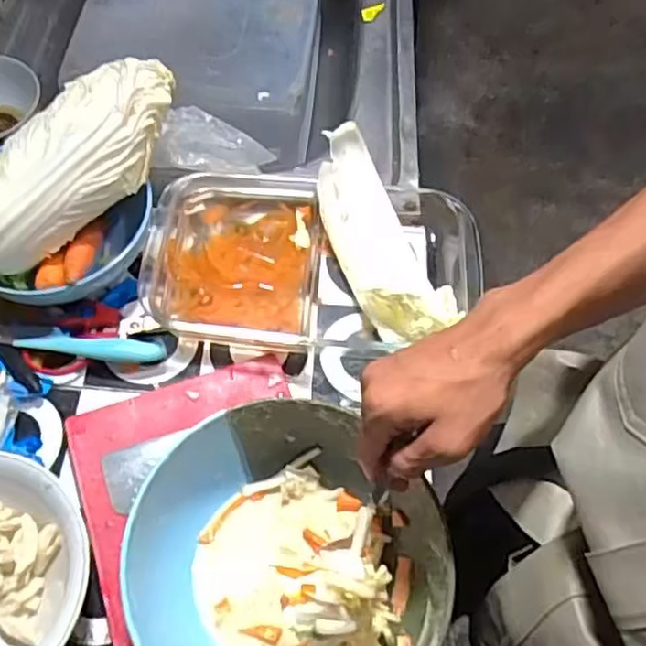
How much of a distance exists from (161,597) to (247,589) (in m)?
0.063

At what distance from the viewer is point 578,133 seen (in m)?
1.863

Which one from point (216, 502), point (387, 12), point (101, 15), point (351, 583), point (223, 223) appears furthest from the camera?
point (387, 12)

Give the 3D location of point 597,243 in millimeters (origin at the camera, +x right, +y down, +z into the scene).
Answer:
(159, -47, 404)

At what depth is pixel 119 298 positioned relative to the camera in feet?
1.987

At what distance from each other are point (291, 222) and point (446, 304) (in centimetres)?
15.9

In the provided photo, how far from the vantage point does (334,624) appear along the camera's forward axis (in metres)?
0.405

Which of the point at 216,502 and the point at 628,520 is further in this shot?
the point at 216,502

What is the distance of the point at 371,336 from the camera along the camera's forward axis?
0.608 meters

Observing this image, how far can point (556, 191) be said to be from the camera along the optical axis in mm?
1743

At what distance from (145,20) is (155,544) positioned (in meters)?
0.558

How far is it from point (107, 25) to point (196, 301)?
349mm

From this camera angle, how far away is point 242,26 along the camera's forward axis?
743 mm

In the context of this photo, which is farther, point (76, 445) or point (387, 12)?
point (387, 12)

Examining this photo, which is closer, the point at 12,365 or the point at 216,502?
the point at 216,502

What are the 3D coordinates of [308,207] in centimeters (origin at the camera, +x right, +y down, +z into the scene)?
(-1.4, -10.9, 62.7)

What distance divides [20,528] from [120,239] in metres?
0.270

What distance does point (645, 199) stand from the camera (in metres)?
0.412

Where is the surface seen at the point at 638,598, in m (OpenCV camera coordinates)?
(0.145, 0.127, 0.333)

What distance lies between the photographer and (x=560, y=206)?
1.725 meters

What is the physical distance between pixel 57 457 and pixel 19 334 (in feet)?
0.367

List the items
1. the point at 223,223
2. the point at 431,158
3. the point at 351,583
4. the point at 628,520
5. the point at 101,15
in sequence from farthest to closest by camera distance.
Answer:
the point at 431,158 > the point at 101,15 > the point at 223,223 > the point at 351,583 > the point at 628,520

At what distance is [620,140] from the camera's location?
1836 mm
